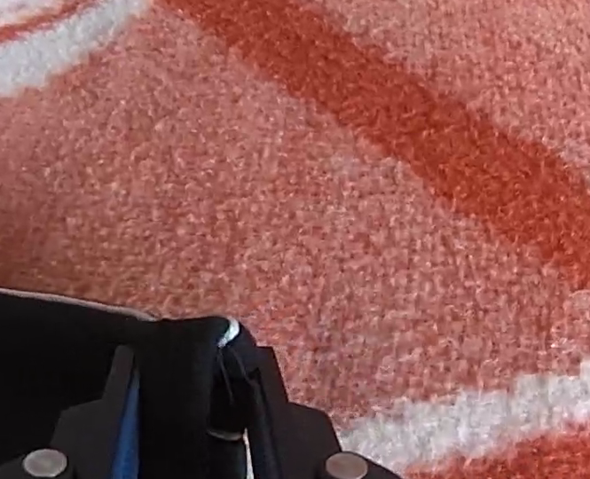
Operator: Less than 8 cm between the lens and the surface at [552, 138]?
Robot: No.
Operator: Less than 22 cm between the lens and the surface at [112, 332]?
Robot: Yes.
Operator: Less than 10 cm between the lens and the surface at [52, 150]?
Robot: No.
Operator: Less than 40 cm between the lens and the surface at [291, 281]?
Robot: Yes.
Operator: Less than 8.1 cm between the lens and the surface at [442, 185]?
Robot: No.
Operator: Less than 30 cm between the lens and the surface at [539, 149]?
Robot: Yes.
